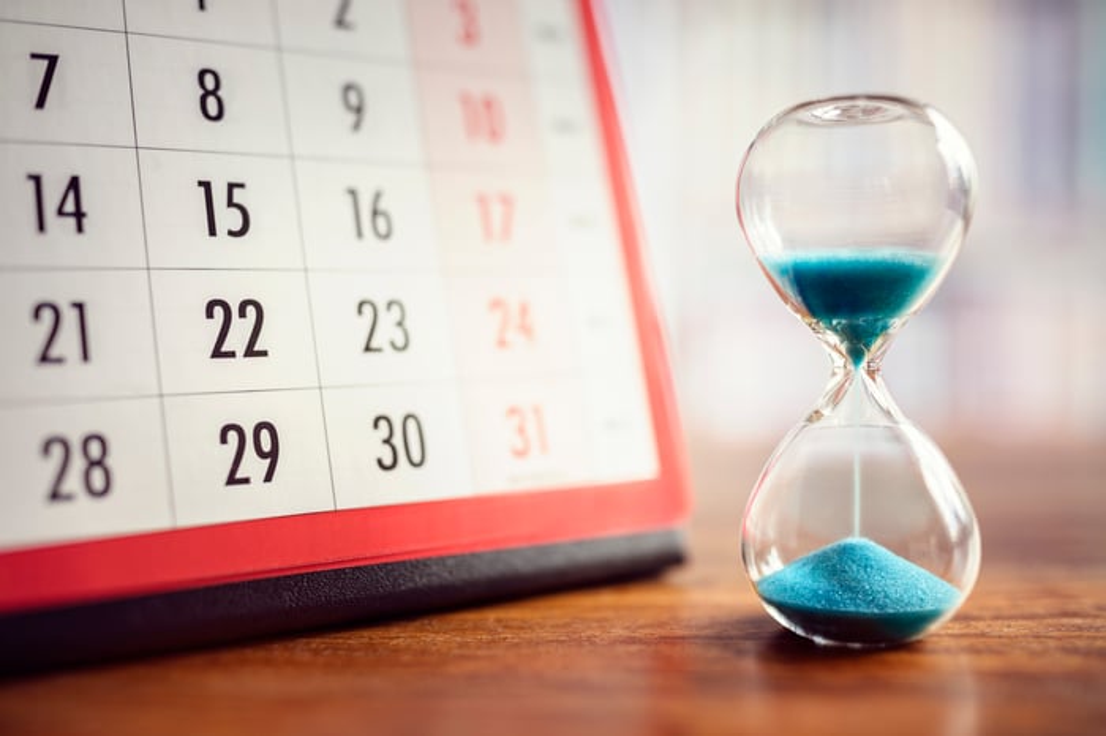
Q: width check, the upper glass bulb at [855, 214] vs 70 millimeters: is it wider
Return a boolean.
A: false
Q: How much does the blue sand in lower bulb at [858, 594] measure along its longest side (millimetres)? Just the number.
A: 35
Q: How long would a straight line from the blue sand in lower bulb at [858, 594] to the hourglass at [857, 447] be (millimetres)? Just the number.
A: 27
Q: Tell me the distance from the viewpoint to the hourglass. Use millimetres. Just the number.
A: 294
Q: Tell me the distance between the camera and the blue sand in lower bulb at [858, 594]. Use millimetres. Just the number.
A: 283
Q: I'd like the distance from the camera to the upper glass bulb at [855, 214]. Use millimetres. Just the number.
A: 289
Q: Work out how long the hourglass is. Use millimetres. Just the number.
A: 96
